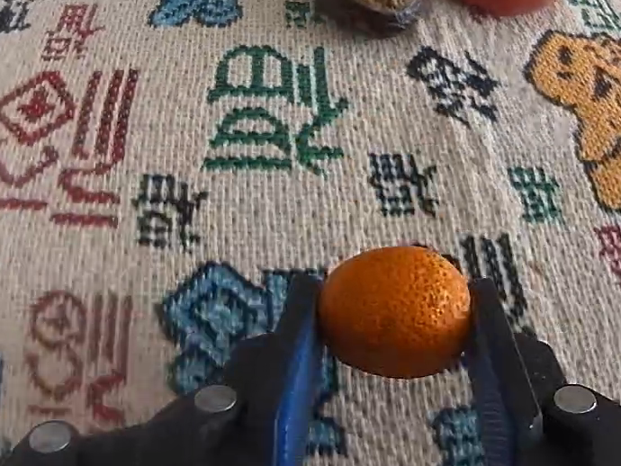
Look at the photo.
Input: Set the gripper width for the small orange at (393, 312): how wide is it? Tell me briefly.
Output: My estimate is 3.0 cm.
